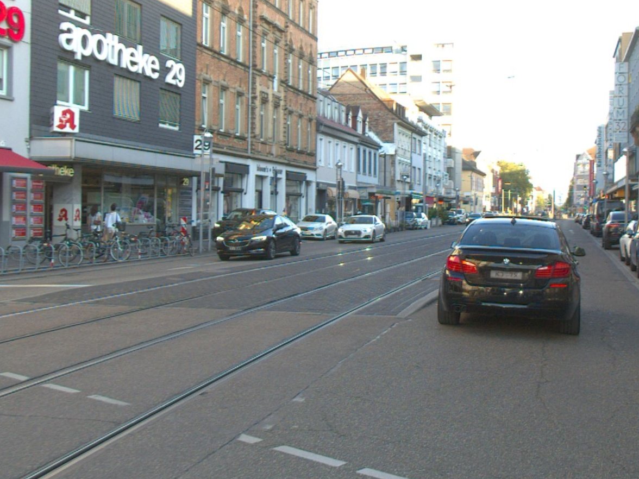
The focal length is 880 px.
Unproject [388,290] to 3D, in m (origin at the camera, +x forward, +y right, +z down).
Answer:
(17.01, 1.33, 0.93)

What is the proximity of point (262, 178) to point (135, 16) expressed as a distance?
56.8ft

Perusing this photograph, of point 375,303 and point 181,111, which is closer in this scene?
point 375,303

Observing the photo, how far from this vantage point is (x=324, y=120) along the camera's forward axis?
211ft

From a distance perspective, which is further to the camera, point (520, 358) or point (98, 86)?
point (98, 86)

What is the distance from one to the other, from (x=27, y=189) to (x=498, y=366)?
75.5 ft

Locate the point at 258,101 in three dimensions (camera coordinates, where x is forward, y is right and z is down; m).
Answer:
(49.57, -3.43, -7.46)

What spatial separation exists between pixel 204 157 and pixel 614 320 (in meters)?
27.4

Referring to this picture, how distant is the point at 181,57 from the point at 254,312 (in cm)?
2858

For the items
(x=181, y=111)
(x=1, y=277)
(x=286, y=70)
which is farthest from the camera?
(x=286, y=70)

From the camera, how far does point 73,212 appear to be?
31.7 metres

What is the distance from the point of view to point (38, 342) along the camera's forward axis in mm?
10110

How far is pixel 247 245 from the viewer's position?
28756mm

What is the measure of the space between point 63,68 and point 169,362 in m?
24.4

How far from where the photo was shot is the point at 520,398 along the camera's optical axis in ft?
24.5

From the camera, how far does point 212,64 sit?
43.6 m

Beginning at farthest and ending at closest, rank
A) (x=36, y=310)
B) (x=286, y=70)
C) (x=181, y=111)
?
(x=286, y=70), (x=181, y=111), (x=36, y=310)

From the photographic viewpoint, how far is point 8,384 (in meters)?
7.59

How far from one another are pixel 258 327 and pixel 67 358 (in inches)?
118

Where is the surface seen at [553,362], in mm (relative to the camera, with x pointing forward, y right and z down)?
(9381, 2492, 1250)

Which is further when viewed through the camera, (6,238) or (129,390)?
(6,238)

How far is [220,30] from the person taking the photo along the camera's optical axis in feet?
145

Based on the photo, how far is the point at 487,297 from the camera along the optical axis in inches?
422
